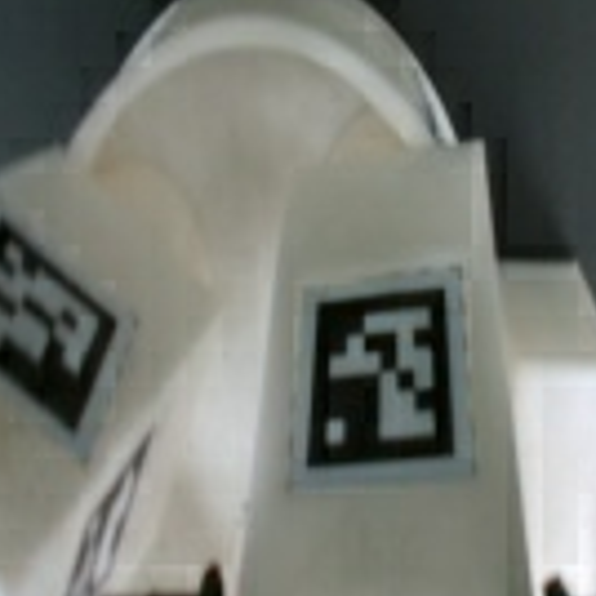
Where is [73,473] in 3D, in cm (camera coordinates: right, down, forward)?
(-3.0, 1.3, 9.8)

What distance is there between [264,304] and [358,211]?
57 mm

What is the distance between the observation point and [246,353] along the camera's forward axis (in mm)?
162

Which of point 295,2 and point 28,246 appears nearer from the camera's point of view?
point 28,246

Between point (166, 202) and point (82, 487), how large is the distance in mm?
56

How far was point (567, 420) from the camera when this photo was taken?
138 mm

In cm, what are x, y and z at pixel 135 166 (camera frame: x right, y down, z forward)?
(-3.4, -1.5, 14.8)

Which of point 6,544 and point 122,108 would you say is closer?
point 6,544

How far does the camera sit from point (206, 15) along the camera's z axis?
14.3cm

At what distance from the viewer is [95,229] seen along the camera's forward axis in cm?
13.0

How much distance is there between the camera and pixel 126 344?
0.386ft

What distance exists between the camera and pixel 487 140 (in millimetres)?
158

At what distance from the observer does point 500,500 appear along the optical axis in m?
0.08

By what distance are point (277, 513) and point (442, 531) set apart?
0.73 inches

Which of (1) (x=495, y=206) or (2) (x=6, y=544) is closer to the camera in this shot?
(2) (x=6, y=544)

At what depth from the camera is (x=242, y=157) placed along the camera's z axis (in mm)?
151

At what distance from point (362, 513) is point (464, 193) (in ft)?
0.12

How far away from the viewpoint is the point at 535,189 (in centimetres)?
15.9

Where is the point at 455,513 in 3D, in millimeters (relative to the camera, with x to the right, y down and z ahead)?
(17, 13, 77)

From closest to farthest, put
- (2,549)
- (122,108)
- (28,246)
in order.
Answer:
1. (2,549)
2. (28,246)
3. (122,108)

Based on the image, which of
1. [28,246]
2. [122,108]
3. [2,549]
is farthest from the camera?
[122,108]

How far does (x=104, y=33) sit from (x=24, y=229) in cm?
4.7
